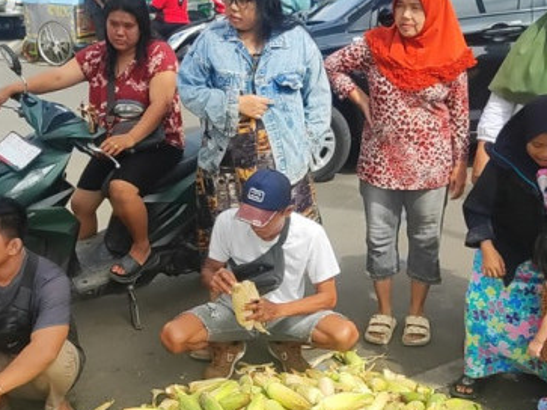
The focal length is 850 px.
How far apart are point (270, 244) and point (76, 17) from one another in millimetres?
11271

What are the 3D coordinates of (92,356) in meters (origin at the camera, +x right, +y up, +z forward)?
(-0.93, -0.77, 4.27)

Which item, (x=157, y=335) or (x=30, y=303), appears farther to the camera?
(x=157, y=335)

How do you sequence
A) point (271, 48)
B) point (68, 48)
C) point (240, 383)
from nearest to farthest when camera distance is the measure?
point (240, 383)
point (271, 48)
point (68, 48)

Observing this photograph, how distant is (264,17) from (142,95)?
82cm

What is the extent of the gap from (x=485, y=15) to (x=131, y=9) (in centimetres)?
388

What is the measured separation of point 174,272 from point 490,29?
3.78 m

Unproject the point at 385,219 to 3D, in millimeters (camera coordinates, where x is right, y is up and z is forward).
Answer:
(560, -73, 4307)

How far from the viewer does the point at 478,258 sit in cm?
374

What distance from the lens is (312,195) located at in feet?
14.2

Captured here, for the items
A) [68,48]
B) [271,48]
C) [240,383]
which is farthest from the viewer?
[68,48]

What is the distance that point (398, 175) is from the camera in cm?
417

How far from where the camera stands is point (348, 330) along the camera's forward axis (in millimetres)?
3656

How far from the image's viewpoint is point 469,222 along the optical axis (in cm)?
367

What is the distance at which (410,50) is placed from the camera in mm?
4061

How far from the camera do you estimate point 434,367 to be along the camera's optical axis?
4142 millimetres

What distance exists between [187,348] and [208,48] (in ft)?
4.57

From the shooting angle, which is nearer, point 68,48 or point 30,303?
point 30,303

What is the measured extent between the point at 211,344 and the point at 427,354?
112 cm

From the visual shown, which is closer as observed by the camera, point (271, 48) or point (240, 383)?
point (240, 383)

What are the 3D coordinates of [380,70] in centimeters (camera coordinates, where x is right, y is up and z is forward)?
(52, 65, 417)

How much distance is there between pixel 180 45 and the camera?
32.7 feet

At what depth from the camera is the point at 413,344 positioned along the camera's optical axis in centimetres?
434
